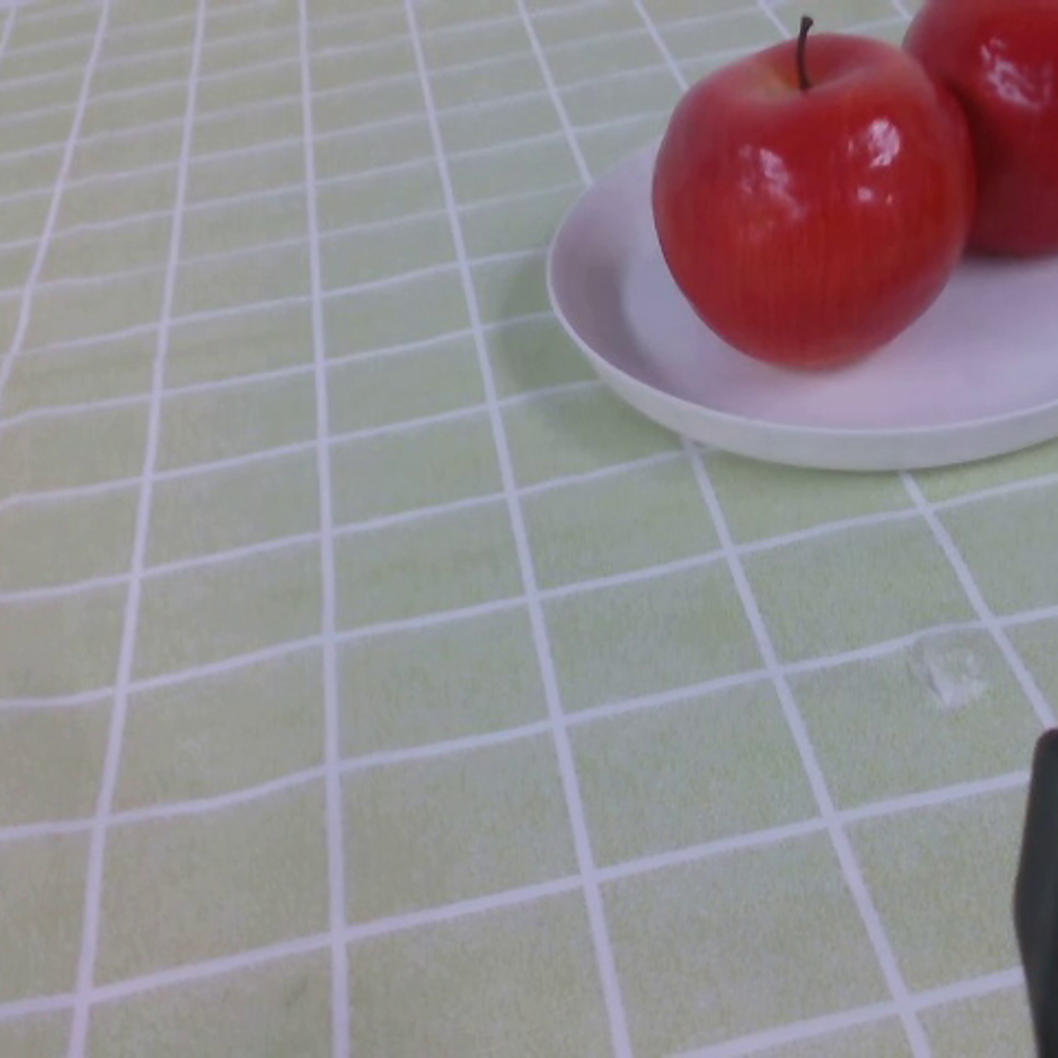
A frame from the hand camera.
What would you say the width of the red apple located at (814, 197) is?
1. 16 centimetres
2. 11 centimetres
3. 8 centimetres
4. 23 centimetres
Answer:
3.
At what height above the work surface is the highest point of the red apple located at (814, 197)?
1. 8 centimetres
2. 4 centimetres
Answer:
1.
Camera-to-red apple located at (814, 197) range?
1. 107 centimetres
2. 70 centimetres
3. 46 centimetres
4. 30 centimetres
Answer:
4.
